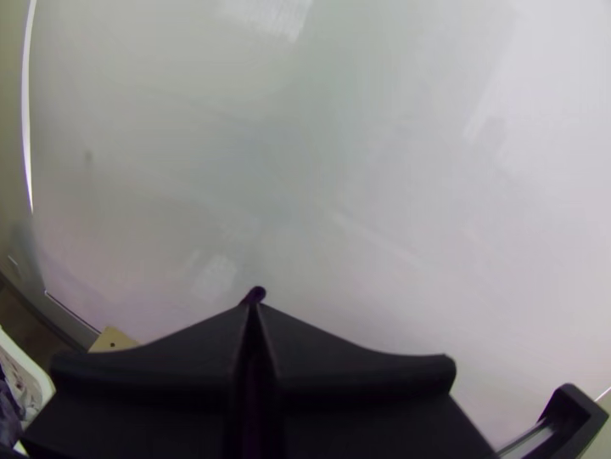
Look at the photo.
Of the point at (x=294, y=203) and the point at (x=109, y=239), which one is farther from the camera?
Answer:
The point at (x=109, y=239)
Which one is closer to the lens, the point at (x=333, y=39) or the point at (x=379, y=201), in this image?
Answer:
The point at (x=333, y=39)
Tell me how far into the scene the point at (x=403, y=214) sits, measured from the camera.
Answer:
32.3 cm
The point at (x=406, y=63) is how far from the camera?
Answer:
24.1 cm
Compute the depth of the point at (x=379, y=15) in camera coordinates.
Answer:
22.0 cm
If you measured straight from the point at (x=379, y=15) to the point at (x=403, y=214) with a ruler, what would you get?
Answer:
21.4 cm
